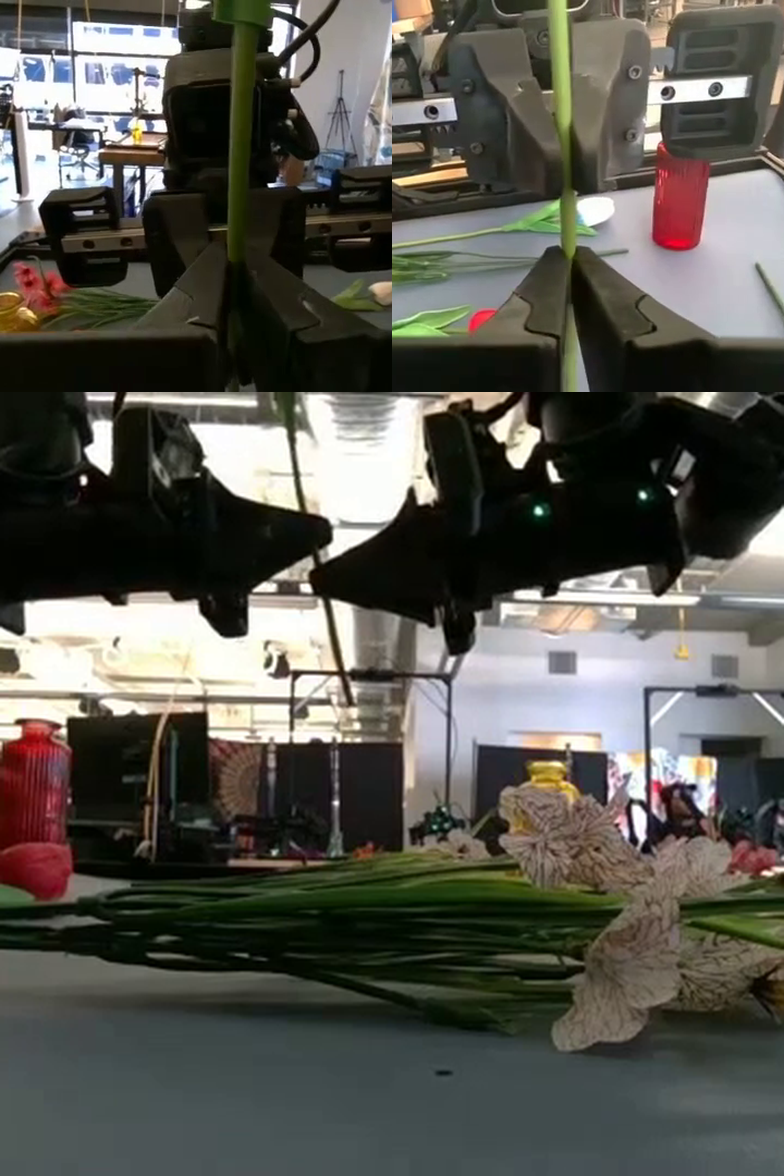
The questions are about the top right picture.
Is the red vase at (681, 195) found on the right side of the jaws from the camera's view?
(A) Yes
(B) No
A

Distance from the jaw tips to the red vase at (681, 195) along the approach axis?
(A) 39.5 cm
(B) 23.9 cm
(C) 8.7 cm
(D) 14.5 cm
B

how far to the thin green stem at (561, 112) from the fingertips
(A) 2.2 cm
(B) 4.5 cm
B

